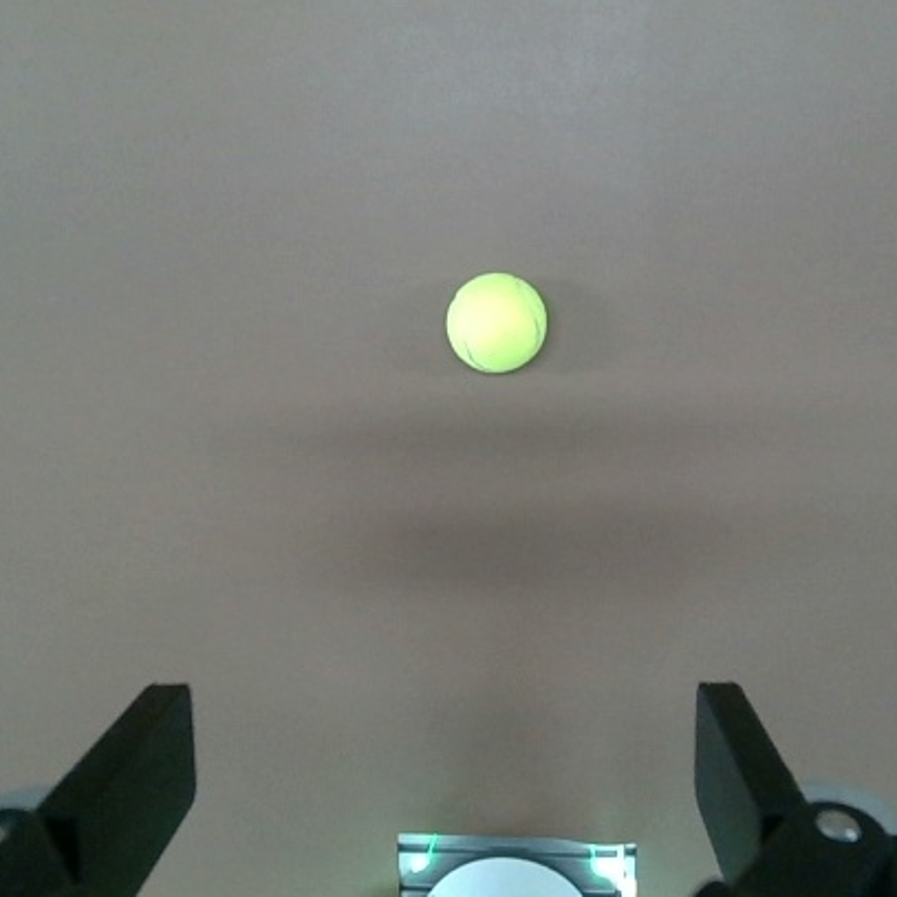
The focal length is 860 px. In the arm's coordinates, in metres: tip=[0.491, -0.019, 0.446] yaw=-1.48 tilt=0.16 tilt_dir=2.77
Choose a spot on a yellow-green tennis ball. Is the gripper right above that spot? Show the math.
Yellow-green tennis ball: at (496, 322)
Spot straight below the gripper: (531, 329)
Error right in the picture ≈ -0.022 m
Error up in the picture ≈ 0.005 m
Picture right, in the arm's axes = (cos(yaw), sin(yaw)) = (cos(-1.48), sin(-1.48)) = (0.091, -0.996)
Picture up, in the arm's axes = (-sin(yaw), cos(yaw)) = (0.996, 0.091)
Move = error right × picture right + error up × picture up = -0.022 × (0.091, -0.996) + 0.005 × (0.996, 0.091) = (0.003, 0.022) m
New position = tip + move = (0.491, -0.019) + (0.003, 0.022) = (0.494, 0.003) m
Length of the move = √(0.003² + 0.022²) = 0.022 m
Lined up (within 0.02 m)? 0.022 ≥ 0.02, so no
